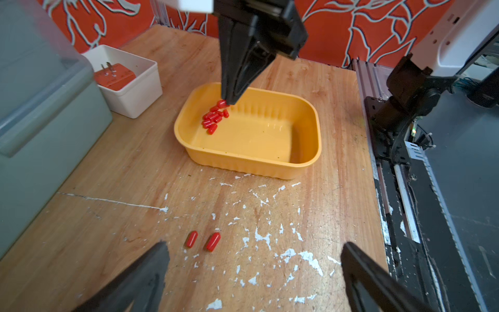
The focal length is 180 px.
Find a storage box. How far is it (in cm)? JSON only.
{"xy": [266, 141], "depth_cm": 36.5}
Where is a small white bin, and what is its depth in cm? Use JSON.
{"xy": [129, 101], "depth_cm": 33.1}
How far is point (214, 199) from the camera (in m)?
0.29
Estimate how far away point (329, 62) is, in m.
0.65
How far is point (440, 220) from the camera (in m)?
0.30
